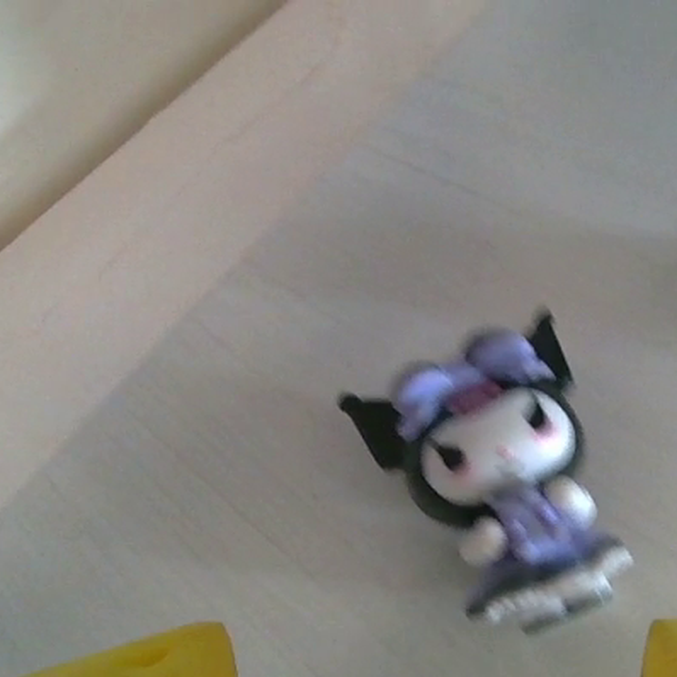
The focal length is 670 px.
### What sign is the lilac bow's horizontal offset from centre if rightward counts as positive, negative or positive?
positive

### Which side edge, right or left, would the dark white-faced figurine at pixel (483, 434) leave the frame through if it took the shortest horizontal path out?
right

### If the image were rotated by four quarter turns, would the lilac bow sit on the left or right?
right

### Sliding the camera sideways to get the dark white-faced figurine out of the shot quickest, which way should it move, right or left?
left

